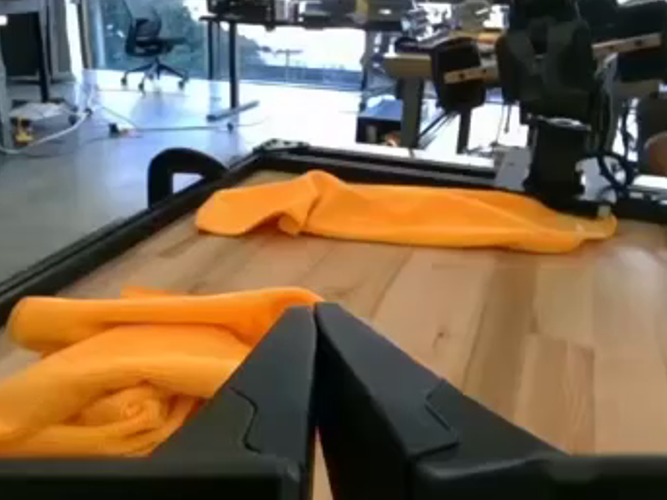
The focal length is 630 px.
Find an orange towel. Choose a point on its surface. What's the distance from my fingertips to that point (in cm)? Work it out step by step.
Where the fingertips would meet: pixel (309, 332), depth ≈ 11.0 cm
Orange towel: pixel (312, 205), depth ≈ 65.6 cm
Ahead = object depth - fingertip depth = 65.6 - 11.0 = 54.6 cm
Right of the fingertips ≈ 5.4 cm
Down from the fingertips ≈ -3.7 cm
Distance = √(ahead² + right² + down²) = √(54.6² + 5.4² + (-3.7)²) = 55.0 cm
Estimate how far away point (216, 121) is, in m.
4.285
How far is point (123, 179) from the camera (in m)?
3.503
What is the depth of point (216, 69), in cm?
489.6
